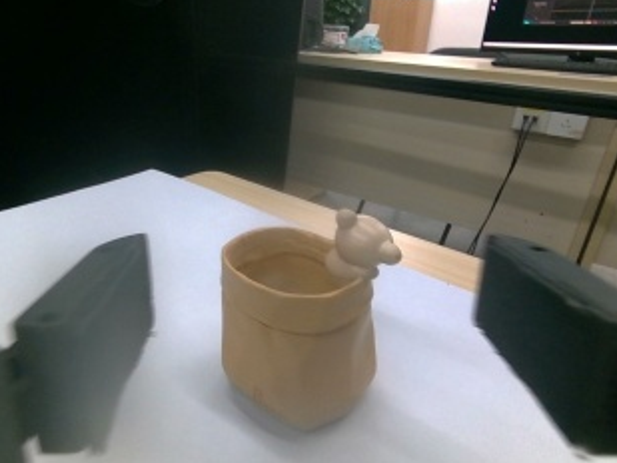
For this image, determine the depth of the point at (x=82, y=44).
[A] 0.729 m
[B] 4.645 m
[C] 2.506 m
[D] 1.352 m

A

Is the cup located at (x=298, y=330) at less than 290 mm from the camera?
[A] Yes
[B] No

A

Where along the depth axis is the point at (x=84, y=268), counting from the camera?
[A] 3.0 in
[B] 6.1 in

A

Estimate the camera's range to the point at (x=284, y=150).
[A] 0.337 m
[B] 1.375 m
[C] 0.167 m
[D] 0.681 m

B

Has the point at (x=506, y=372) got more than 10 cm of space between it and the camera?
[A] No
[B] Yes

B

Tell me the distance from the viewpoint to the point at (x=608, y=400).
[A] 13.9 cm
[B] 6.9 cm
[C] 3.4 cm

B

